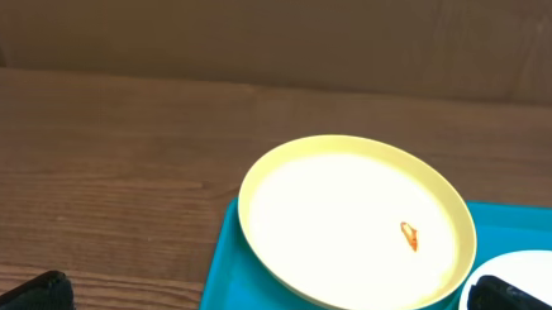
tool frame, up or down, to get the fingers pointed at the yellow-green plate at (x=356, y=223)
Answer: down
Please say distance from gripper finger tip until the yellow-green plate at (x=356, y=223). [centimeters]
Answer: 26.3 cm
